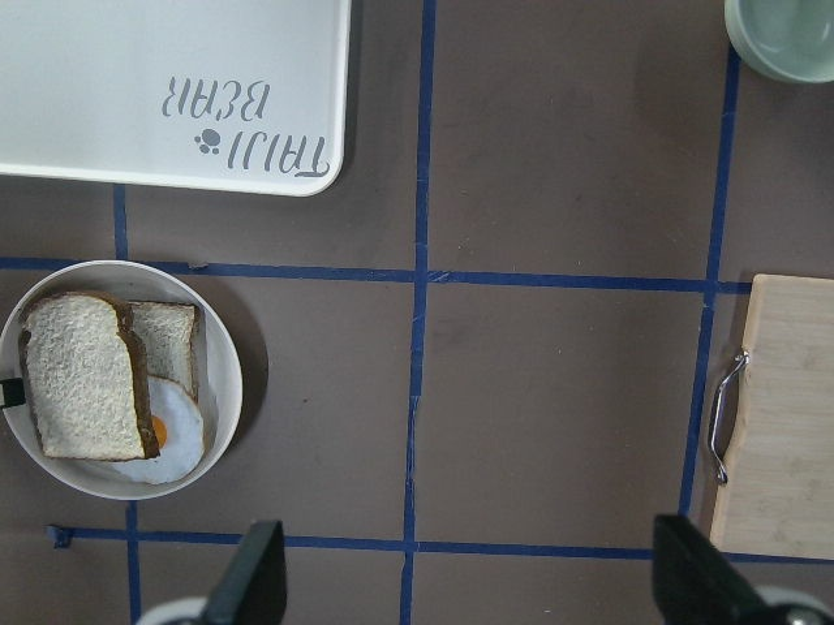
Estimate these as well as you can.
The approach depth from the fingertips to the fried egg is about 327 millimeters.
The side offset from the fingertips to the fried egg works out to 210 millimeters left.
